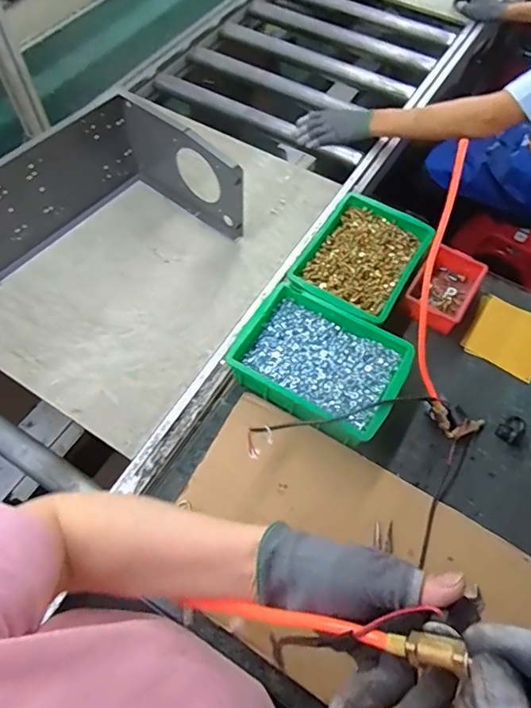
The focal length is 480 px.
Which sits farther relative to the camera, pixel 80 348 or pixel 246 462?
pixel 80 348

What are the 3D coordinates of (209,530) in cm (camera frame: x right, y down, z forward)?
(-4.2, 13.2, 37.1)

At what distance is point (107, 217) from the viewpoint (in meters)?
0.943

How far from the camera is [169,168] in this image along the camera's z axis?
3.291ft

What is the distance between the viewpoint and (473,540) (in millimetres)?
690

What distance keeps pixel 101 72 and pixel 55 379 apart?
3.012ft

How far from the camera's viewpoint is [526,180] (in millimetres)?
1176

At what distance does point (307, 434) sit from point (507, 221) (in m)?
0.917

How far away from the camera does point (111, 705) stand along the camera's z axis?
0.259m

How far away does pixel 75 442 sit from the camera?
0.979 m

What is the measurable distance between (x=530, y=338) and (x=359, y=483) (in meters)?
0.413

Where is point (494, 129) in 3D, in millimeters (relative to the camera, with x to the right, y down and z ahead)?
(460, -451, 961)

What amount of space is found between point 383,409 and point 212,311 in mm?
344

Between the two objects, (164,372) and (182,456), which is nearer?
(182,456)

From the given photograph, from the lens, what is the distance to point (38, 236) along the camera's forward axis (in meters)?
0.897

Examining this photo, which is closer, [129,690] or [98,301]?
[129,690]

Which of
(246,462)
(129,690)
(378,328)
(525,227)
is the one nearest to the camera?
(129,690)

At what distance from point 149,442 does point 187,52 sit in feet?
3.529

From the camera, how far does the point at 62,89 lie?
44.81 inches

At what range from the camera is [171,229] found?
93.9 cm

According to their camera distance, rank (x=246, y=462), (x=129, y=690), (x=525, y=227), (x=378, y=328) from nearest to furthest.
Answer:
(x=129, y=690)
(x=246, y=462)
(x=378, y=328)
(x=525, y=227)

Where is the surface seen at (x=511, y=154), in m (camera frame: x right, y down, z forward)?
(0.609, -0.496, 1.190)

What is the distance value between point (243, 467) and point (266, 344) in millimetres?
192
